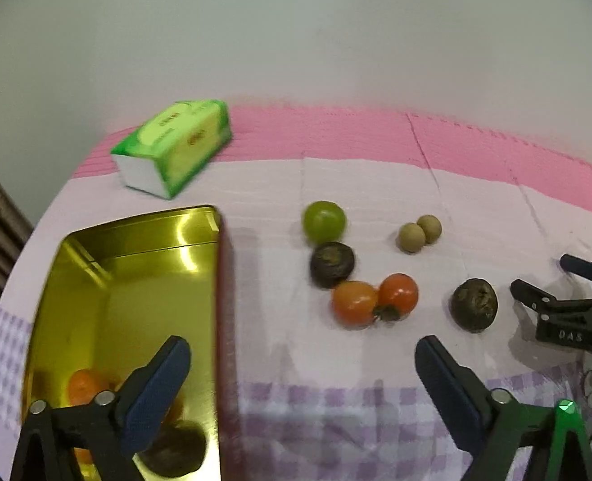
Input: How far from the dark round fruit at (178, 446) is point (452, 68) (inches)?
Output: 21.3 in
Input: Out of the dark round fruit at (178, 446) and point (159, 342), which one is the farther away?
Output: point (159, 342)
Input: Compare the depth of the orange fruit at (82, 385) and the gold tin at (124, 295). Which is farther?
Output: the gold tin
